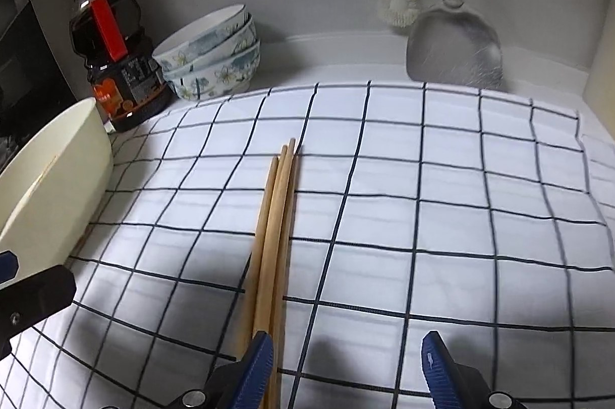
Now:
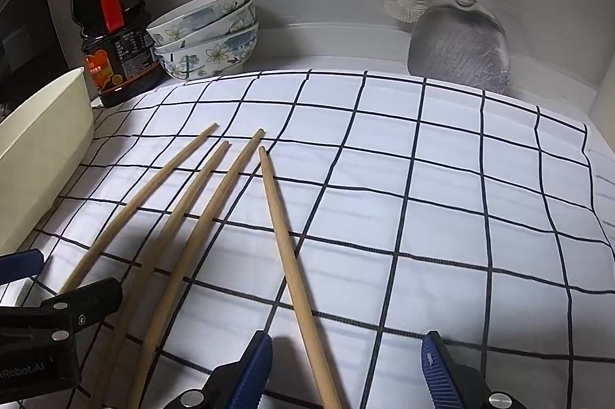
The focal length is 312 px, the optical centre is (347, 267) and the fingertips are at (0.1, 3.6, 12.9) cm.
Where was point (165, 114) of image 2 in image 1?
[183, 136]
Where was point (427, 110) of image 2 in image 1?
[429, 113]
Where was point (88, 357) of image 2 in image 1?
[147, 365]
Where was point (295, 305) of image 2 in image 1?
[331, 302]
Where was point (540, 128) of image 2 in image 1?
[535, 120]
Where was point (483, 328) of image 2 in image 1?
[494, 309]
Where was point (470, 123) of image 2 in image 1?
[470, 122]
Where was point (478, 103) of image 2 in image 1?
[475, 102]
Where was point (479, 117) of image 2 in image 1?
[477, 115]
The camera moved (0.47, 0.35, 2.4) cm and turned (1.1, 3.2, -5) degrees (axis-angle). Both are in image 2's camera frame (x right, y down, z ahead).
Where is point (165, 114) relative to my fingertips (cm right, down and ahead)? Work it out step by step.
Match in image 1: (183, 136)
Lens distortion: too large to triangulate
Depth ≈ 22.2 cm
Right of the camera ≈ -16.6 cm
Down from the camera ≈ -14.0 cm
Offset = (right, down, depth) - fingertips = (-16.6, -14.0, 22.2) - (0.1, 3.6, 12.9) = (-16.7, -17.6, 9.3) cm
Would closing now pinch that exact spot? no
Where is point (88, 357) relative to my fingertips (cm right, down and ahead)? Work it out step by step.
Match in image 1: (147, 365)
Lens distortion: too large to triangulate
Depth ≈ 11.5 cm
Right of the camera ≈ -13.6 cm
Down from the camera ≈ 4.7 cm
Offset = (right, down, depth) - fingertips = (-13.6, 4.7, 11.5) - (0.1, 3.6, 12.9) = (-13.7, 1.1, -1.4) cm
Would closing now pinch that exact spot? no
